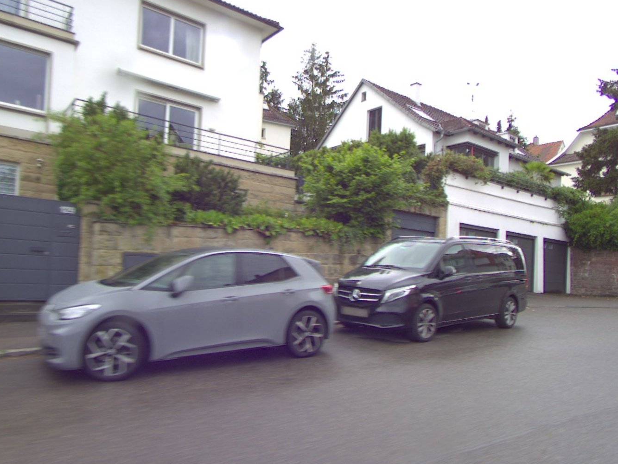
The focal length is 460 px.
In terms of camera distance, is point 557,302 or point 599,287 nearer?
point 557,302

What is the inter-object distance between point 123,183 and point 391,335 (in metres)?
6.30

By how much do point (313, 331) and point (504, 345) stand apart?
11.1 feet

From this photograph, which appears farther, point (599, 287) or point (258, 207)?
point (599, 287)

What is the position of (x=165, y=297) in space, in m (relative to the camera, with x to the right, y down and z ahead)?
(-1.77, 0.77, 5.45)

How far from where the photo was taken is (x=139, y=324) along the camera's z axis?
17.7ft

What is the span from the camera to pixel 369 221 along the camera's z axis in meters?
14.4

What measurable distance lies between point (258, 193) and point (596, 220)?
15.4 m

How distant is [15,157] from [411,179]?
12451mm

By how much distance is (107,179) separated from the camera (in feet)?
31.0

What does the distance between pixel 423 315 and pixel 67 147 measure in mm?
7692

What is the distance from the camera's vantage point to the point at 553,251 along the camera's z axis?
22.8 m

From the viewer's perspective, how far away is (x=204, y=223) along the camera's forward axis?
10.6 meters

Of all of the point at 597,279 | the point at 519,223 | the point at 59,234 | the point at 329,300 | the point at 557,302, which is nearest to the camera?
the point at 329,300

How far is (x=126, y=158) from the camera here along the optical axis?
9.80 metres

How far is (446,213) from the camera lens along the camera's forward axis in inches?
667

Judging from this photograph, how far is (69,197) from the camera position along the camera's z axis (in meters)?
9.15

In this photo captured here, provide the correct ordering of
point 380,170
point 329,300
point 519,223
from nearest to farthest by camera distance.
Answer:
point 329,300 → point 380,170 → point 519,223

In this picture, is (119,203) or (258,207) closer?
(119,203)

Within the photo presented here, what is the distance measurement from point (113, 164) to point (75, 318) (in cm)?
557

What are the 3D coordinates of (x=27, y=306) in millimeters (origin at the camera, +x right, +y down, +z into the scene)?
(-5466, 1386, 8283)

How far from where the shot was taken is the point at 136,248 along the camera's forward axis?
951cm

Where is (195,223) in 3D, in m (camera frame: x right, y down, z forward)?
(-2.66, -0.19, 10.42)
